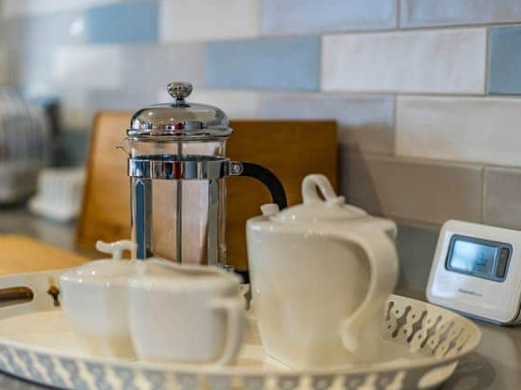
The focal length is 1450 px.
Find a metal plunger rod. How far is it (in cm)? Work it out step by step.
Position in the image: (179, 212)
Edges: (178, 261), (180, 142)
Size in pixels = sqrt((180 - 178)^2 + (261 - 142)^2) = 119 px
Physical size: about 11.5 cm
Distance = focal length * physical size / size in pixels = 1450 * 11.5 / 119 = 140.1 cm
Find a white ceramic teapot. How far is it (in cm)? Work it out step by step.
Position in the image: (321, 278)
Edges: (319, 174), (323, 365)
Size in pixels = sqrt((323 - 319)^2 + (365 - 174)^2) = 191 px
Physical size: about 16.0 cm
Distance = focal length * physical size / size in pixels = 1450 * 16.0 / 191 = 121.5 cm
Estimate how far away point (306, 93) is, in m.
1.823
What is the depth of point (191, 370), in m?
1.143
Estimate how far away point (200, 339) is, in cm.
116.0
